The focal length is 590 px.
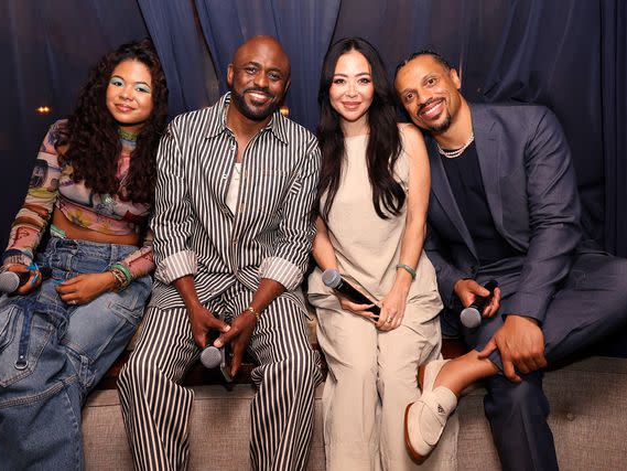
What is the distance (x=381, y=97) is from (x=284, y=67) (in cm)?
34

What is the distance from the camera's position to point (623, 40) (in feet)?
6.84

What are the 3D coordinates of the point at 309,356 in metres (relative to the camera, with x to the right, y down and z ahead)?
(-0.01, 0.35, 1.70)

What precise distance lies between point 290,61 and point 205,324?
3.31 ft

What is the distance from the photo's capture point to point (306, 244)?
1948 mm

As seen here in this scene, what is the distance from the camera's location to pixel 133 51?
202 centimetres

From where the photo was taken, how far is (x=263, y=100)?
6.20ft

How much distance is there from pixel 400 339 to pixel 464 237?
0.45 m

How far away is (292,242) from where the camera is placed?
1932mm

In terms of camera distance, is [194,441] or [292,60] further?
[292,60]

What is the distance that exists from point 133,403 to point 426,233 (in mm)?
1133

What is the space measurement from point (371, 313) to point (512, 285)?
1.62 feet

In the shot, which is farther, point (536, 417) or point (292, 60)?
point (292, 60)

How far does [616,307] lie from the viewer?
175 cm

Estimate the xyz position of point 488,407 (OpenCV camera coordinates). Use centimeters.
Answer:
(52, 51, 176)

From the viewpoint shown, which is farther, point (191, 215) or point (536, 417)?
point (191, 215)

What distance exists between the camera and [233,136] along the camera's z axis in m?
1.95

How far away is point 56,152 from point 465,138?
1385 mm

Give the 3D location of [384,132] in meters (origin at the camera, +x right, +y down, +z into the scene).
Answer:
(0.24, -0.34, 1.99)

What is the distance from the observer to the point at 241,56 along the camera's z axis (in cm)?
189

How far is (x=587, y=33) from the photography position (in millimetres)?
2157
